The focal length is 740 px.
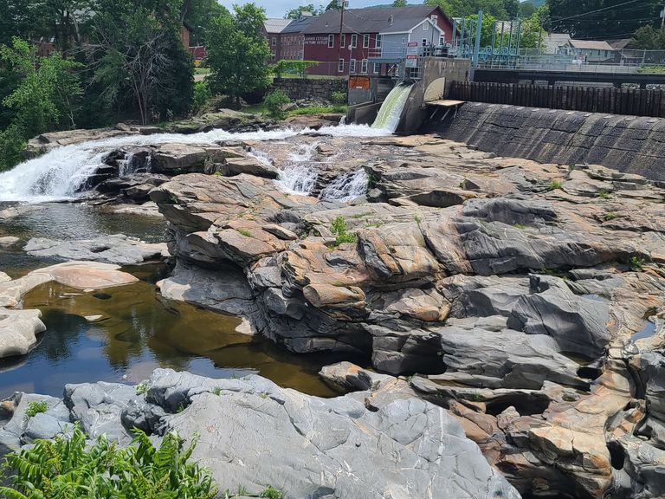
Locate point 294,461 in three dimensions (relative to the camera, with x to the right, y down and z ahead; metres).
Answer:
(-0.41, 2.31, 8.10)

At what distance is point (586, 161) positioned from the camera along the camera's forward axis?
91.7 feet

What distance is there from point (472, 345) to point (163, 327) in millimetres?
7622

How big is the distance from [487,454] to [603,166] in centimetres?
1809

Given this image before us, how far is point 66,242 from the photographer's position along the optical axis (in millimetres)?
24181

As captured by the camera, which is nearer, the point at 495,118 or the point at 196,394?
the point at 196,394

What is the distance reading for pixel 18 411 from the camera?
9157 millimetres

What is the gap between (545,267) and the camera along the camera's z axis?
17.1 metres

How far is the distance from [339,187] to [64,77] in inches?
916

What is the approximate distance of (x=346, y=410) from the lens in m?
10.1

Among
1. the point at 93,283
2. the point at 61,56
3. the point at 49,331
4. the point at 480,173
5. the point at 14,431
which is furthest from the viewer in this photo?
the point at 61,56

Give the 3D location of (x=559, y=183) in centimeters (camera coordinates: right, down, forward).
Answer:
(726, -213, 2457)

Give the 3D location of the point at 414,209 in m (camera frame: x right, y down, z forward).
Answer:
(2.41, -1.20, 22.36)

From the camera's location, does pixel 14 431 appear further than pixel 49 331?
No

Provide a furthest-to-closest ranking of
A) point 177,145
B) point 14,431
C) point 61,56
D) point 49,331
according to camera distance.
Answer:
1. point 61,56
2. point 177,145
3. point 49,331
4. point 14,431

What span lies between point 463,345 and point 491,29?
170 ft

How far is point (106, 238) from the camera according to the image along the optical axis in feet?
80.8

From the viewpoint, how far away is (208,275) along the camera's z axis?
20407 millimetres

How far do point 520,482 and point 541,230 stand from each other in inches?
342

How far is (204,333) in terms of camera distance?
17.5m

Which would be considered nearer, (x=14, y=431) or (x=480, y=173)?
(x=14, y=431)

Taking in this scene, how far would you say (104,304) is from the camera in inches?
746

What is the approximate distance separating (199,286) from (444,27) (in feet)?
163
